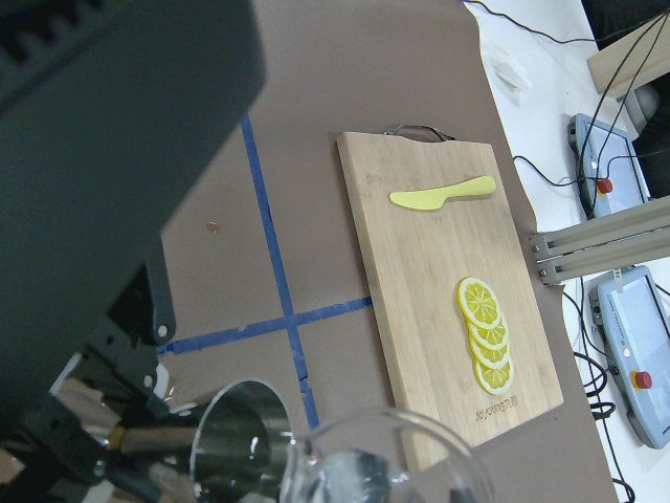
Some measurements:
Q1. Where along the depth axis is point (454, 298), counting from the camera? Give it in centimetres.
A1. 51.1

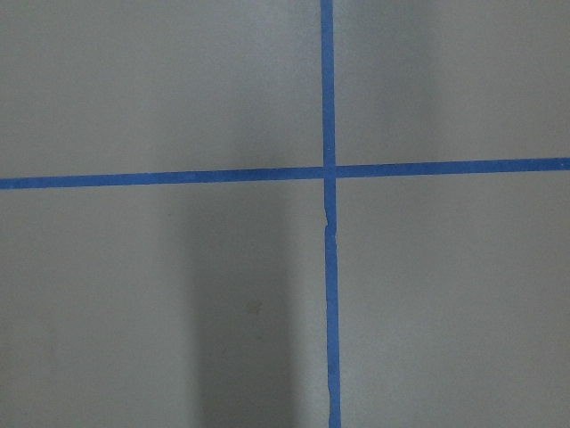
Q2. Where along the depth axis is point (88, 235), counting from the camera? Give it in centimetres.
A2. 36.8

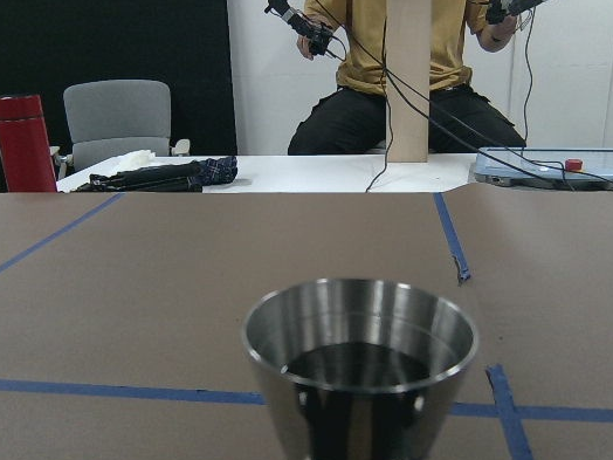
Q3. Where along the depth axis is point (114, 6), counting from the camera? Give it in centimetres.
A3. 222.2

